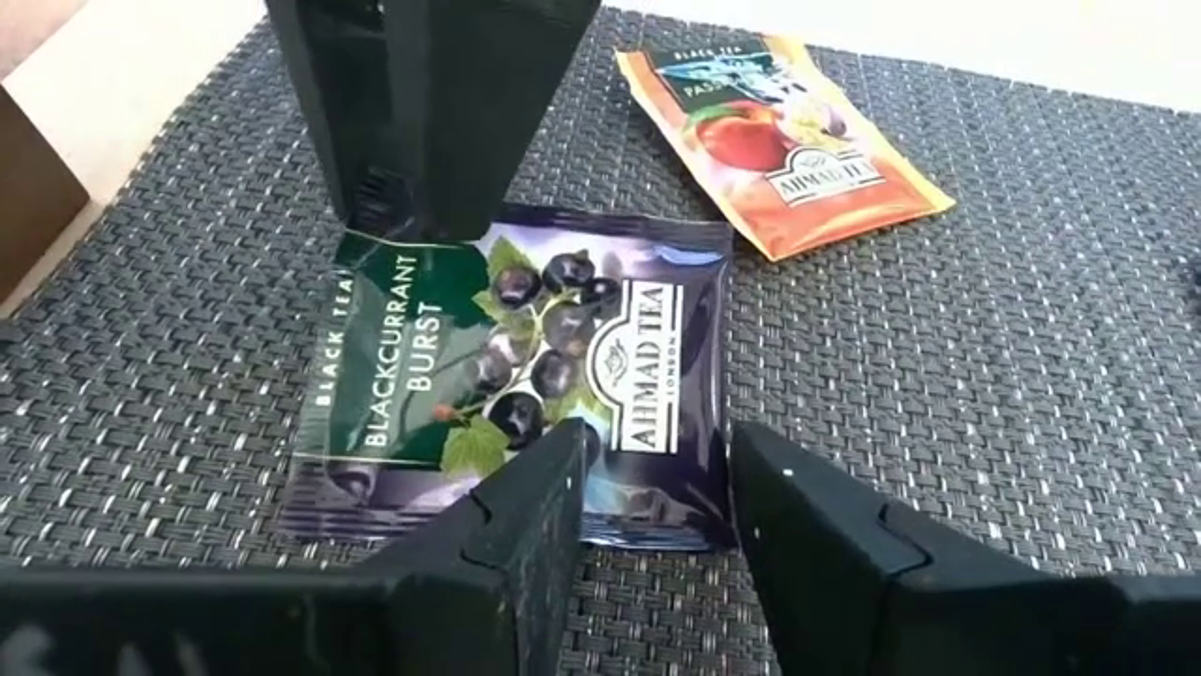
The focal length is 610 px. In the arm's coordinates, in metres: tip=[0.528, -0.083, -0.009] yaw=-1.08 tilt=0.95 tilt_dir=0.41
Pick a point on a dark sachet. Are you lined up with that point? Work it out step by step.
Dark sachet: pixel (522, 329)
Where the gripper would land, going straight down: (662, 451)
Error right in the picture ≈ -0.025 m
Error up in the picture ≈ 0.015 m
Picture right, in the arm's axes = (cos(yaw), sin(yaw)) = (cos(-1.08), sin(-1.08)) = (0.471, -0.882)
Picture up, in the arm's axes = (-sin(yaw), cos(yaw)) = (0.882, 0.471)
Move = error right × picture right + error up × picture up = -0.025 × (0.471, -0.882) + 0.015 × (0.882, 0.471) = (0.001, 0.029) m
Goal = tip + move = (0.528, -0.083) + (0.001, 0.029) = (0.529, -0.054) m
Length of the move = √(0.001² + 0.029²) = 0.029 m
Lined up (within 0.02 m)? 0.029 ≥ 0.02, so no
